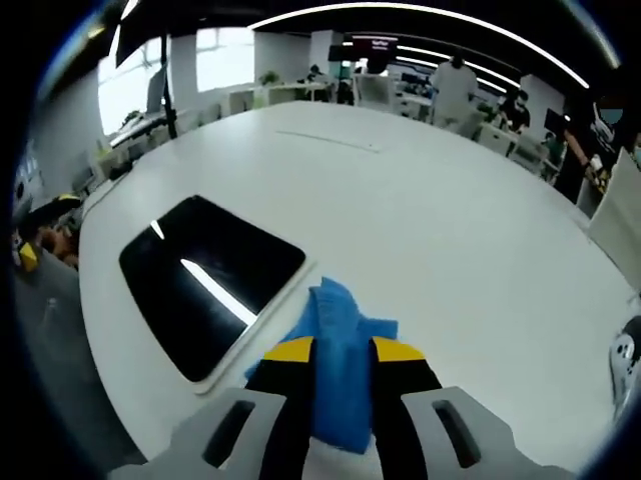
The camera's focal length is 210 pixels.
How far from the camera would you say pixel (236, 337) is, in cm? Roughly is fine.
That's 14 cm.
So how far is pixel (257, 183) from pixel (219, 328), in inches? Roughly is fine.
The distance is about 9 in.
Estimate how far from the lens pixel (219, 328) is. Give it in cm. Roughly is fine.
About 14 cm.
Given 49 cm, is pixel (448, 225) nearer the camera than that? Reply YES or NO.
YES
